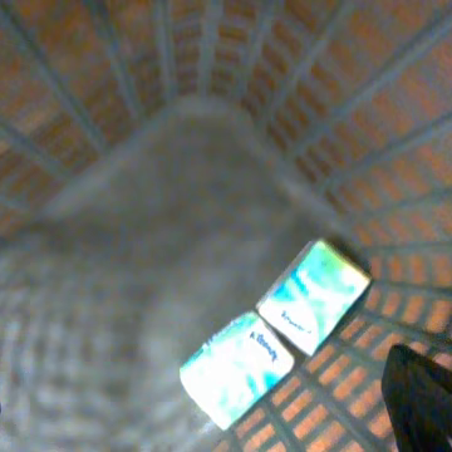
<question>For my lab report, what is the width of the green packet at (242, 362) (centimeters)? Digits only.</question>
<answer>5.7</answer>
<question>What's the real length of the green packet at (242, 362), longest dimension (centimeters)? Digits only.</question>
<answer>8.0</answer>
